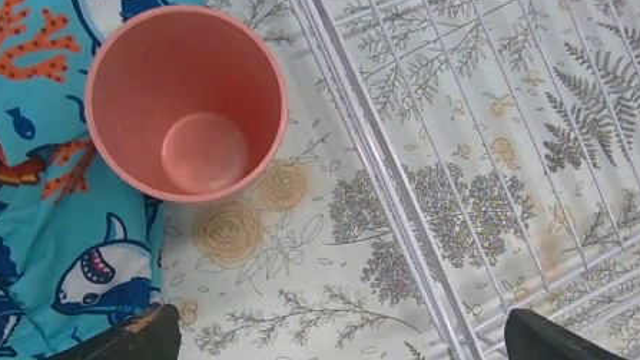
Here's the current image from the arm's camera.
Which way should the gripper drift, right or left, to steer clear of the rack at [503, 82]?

left

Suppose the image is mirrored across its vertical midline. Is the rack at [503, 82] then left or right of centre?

left

